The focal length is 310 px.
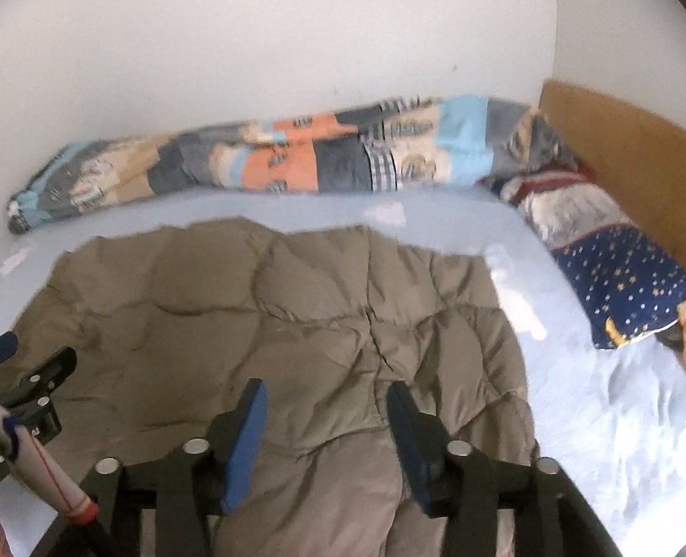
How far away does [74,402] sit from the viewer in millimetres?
155

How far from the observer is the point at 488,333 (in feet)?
0.757

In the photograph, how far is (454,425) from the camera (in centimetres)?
17.5

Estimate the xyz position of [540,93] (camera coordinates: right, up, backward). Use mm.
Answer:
(831, 796, -941)

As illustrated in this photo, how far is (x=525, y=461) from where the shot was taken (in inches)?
5.90

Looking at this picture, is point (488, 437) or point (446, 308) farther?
point (446, 308)

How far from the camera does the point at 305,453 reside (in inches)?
6.07

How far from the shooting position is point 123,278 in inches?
8.66

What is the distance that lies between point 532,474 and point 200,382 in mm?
182

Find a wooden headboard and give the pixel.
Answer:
[635,157]

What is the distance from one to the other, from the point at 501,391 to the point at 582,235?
53.1cm

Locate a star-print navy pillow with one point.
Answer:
(625, 286)

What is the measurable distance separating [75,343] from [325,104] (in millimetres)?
1082

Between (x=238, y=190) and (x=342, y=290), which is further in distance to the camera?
(x=238, y=190)

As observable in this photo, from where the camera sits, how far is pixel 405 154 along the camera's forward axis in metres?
0.663

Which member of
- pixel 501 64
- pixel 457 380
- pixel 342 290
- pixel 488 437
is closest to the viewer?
pixel 488 437

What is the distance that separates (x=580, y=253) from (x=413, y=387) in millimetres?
529

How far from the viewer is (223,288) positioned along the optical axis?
231 mm

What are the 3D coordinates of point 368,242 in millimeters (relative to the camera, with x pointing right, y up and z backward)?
(21, 30, -257)
